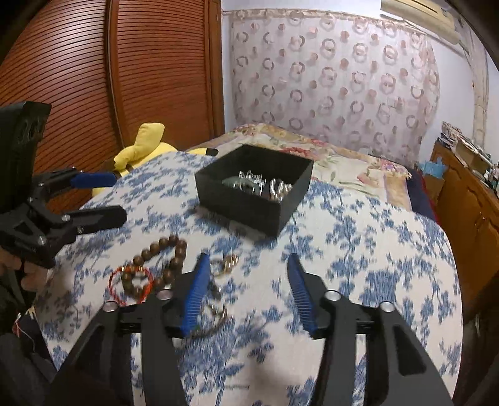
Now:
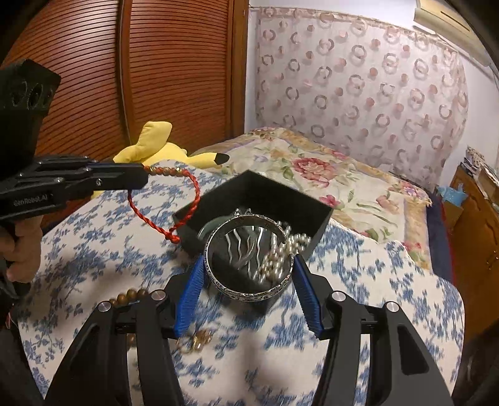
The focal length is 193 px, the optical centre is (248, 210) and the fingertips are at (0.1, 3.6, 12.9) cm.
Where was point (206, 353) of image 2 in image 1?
[235, 273]
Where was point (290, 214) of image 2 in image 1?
[281, 173]
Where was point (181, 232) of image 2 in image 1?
[202, 186]
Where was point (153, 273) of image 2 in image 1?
[179, 226]
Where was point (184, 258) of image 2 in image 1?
[204, 211]
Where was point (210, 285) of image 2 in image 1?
[229, 225]
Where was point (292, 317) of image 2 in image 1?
[298, 238]
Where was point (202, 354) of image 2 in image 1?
[232, 274]
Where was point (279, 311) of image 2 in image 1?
[287, 235]
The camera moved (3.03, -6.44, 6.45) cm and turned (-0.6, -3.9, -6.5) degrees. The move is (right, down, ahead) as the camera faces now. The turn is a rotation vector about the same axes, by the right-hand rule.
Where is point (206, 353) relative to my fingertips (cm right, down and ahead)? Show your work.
Match in image 1: (235, 273)
Lens distortion: too large to triangulate
Depth ≈ 13.5 cm
Right of the camera ≈ -3.8 cm
Down from the camera ≈ 12.8 cm
From the fingertips = (right, down, depth) - fingertips = (-3.8, 12.8, 13.5) - (0.1, 3.6, 12.9) = (-3.9, 9.2, 0.6) cm
Would closing now pinch that exact spot? no
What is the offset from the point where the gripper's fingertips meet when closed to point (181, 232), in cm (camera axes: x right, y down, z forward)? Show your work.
Match in image 1: (202, 186)
Lens distortion: small
Corrected for the turn = (202, 186) rotated by (0.6, 3.9, 6.5) degrees = (219, 180)
Shift in y = 180 - 232 = -52 px
Pixels from centre = 180 - 210 = -30 px
Depth = (focal length × move down - pixels from centre × move ahead) / shift = (193 × (-6.44) - (-30) × 6.45) / (-52) = (-1242.92 - (-193.5)) / (-52) = -1049.42 / (-52) = 20.2 cm
Right of the camera ≈ -7.4 cm
Down from the camera ≈ 2.4 cm
From the fingertips = (right, down, depth) - fingertips = (-7.4, 2.4, 20.2) - (0.1, 3.6, 12.9) = (-7.5, -1.2, 7.3) cm
Would closing now pinch that exact spot? no
